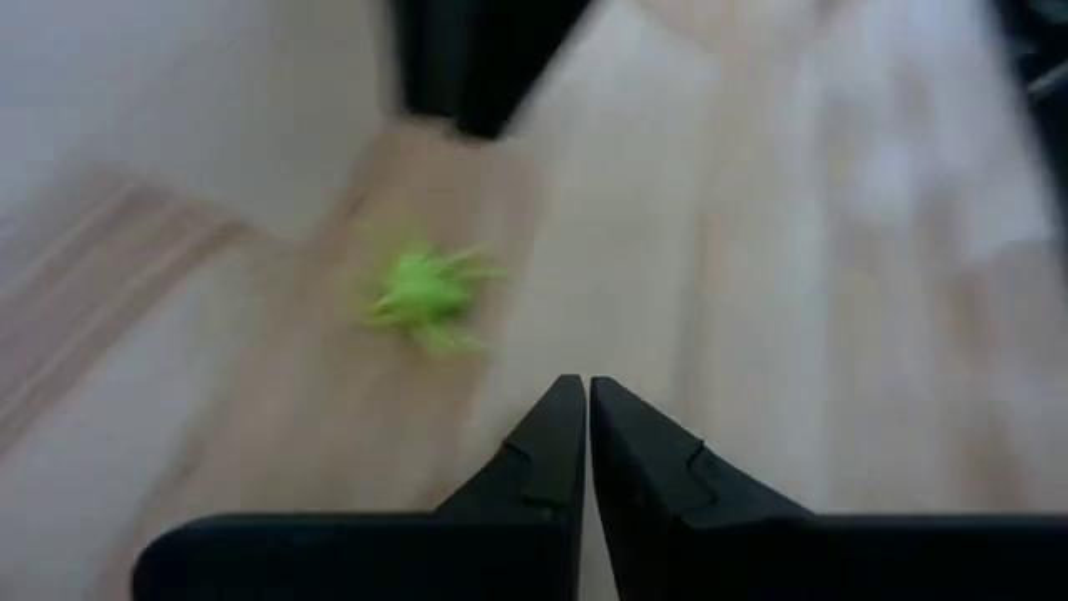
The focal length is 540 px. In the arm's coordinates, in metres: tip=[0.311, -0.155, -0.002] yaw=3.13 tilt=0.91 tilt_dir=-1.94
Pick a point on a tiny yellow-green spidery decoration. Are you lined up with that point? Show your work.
Tiny yellow-green spidery decoration: pixel (424, 292)
Spot straight below the gripper: (572, 409)
Error right in the picture ≈ -0.033 m
Error up in the picture ≈ 0.021 m
Picture right, in the arm's axes = (cos(yaw), sin(yaw)) = (cos(3.13), sin(3.13)) = (-1.000, 0.012)
Picture up, in the arm's axes = (-sin(yaw), cos(yaw)) = (-0.012, -1.000)
Move = error right × picture right + error up × picture up = -0.033 × (-1.000, 0.012) + 0.021 × (-0.012, -1.000) = (0.033, -0.021) m
Target = tip + move = (0.311, -0.155) + (0.033, -0.021) = (0.344, -0.176) m
Distance to move = √(0.033² + (-0.021)²) = 0.039 m
Lined up (within 0.02 m)? 0.039 ≥ 0.02, so no
